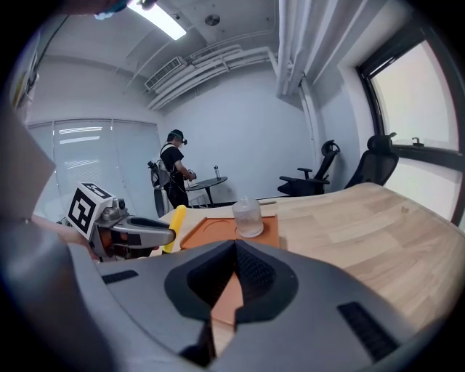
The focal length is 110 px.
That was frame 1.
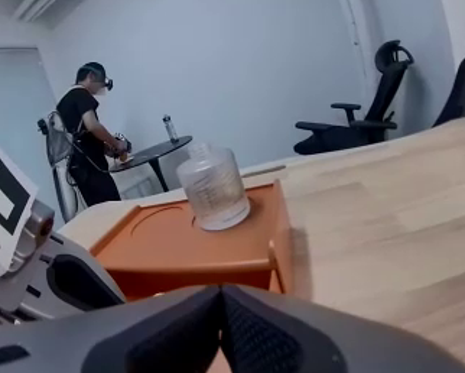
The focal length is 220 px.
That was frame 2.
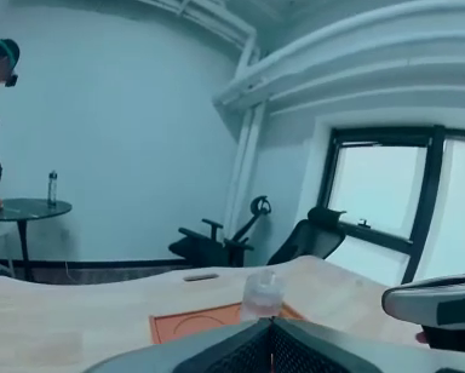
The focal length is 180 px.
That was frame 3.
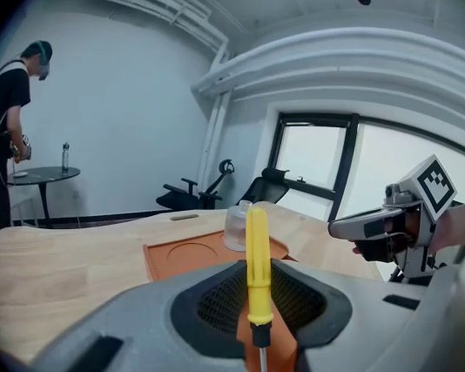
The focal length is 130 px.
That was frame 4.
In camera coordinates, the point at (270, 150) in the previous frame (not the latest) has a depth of 189 centimetres.
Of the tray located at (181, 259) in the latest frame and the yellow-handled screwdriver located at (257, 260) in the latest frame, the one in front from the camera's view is the yellow-handled screwdriver.
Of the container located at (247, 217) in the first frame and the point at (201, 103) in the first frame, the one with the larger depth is the point at (201, 103) in the first frame.
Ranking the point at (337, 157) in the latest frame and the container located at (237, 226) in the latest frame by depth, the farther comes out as the point at (337, 157) in the latest frame.
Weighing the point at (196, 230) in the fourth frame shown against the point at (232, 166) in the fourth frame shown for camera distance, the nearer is the point at (196, 230) in the fourth frame shown.
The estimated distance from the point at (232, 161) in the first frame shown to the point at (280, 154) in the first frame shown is 90 centimetres.
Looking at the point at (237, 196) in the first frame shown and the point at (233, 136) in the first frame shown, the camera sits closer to the point at (233, 136) in the first frame shown.
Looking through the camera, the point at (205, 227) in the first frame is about 32 centimetres away.
